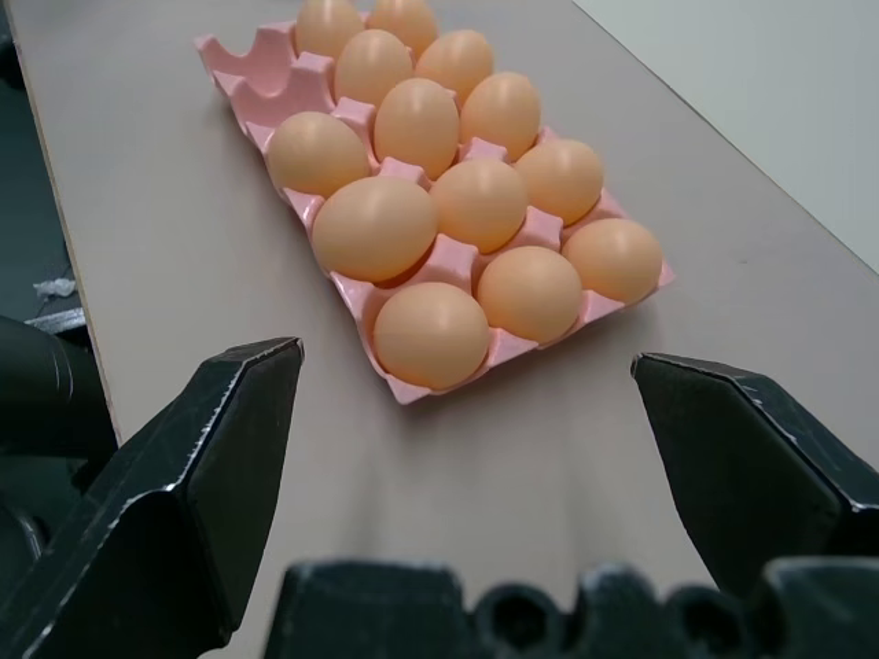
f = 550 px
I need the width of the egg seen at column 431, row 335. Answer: 0.040 meters
